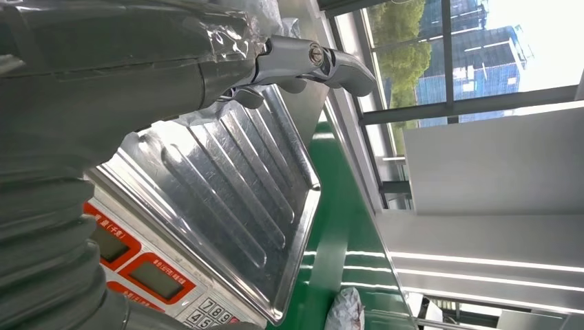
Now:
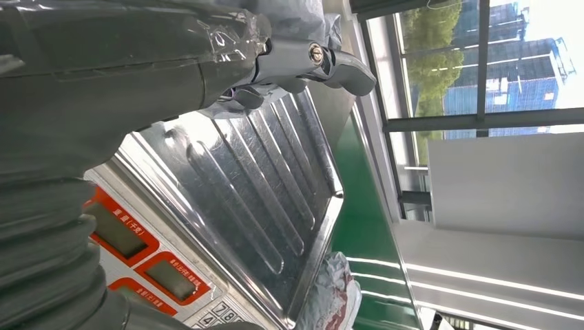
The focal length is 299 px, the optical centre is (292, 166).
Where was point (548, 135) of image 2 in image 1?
[514, 118]
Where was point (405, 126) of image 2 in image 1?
[381, 118]
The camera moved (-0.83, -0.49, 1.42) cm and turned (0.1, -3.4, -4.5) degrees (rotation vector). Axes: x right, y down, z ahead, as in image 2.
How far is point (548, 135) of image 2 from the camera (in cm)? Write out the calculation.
In image 1: (514, 118)
Lens distortion: small
With the camera's turn undone = (514, 118) rotated by (-0.1, 3.4, 4.5) degrees = (546, 135)
Shift in x = 546 - 548 = -2 px, too small to triangulate
Estimated depth ≈ 228.3 cm
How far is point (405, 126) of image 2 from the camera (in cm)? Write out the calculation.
In image 1: (381, 118)
Lens distortion: small
With the camera's turn undone = (381, 118) rotated by (-0.1, 3.4, 4.5) degrees = (404, 126)
Shift in x = 404 - 405 = -1 px, too small to triangulate
Estimated depth ≈ 285.8 cm
